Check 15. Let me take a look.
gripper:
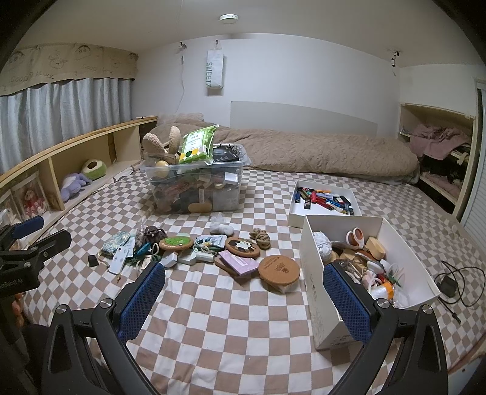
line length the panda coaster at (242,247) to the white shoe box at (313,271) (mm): 201
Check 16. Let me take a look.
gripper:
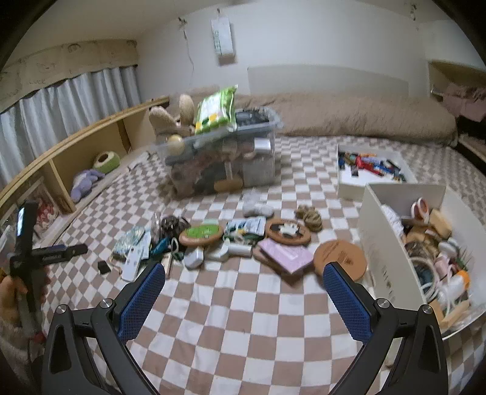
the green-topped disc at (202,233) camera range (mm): 380
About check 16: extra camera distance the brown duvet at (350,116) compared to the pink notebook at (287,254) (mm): 425
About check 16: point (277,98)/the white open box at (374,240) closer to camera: white open box at (374,240)
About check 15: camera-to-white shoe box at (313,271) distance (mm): 351
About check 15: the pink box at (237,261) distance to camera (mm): 433
